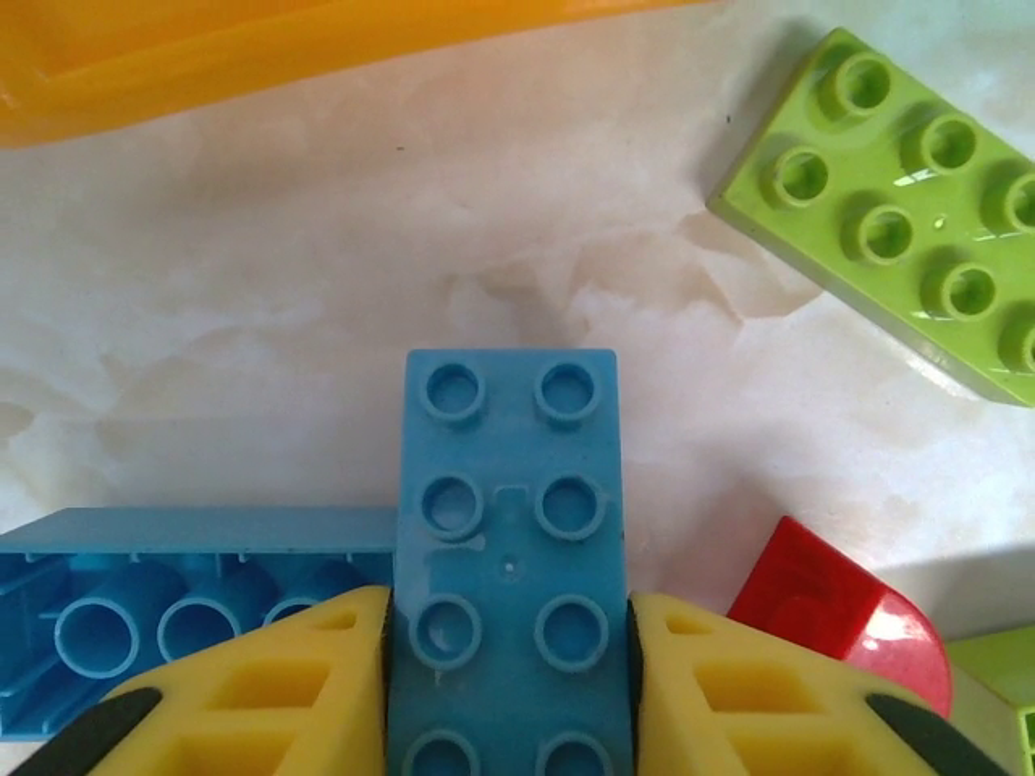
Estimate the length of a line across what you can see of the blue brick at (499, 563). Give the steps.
Real size ~ 2.9 cm
Opposite edges: (393, 563), (623, 563)
Size in the image = 623 - 393 = 230 px
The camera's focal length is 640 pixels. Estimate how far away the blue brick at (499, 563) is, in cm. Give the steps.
Depth = focal length * real size / size in the image = 640 * 2.9 / 230 = 8.1 cm
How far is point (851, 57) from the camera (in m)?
0.094
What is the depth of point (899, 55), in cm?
10.7
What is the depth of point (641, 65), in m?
0.107
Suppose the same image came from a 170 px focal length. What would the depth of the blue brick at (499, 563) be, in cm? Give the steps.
Depth = focal length * real size / size in the image = 170 * 2.9 / 230 = 2.1 cm
